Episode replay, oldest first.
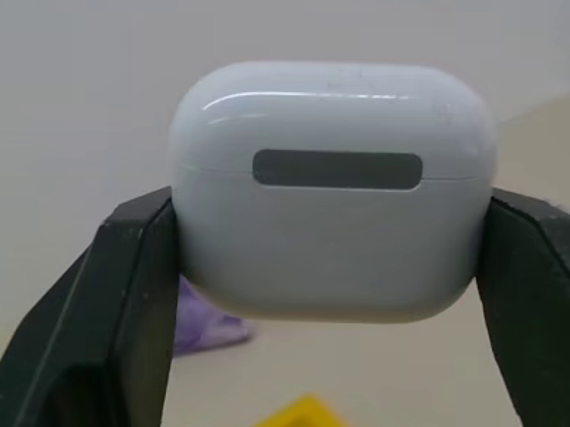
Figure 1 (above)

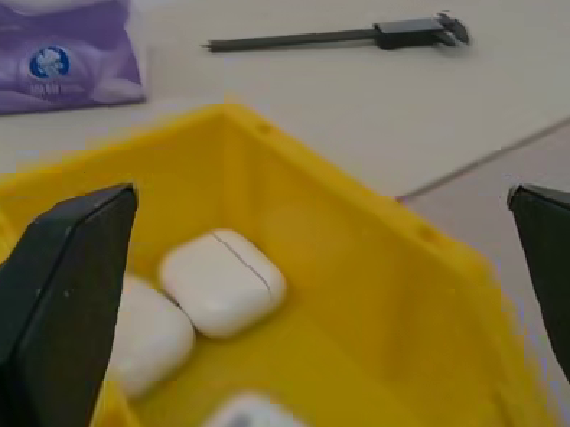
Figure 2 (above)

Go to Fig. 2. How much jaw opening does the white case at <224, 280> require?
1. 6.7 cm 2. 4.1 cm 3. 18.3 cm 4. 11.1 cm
2. 4.1 cm
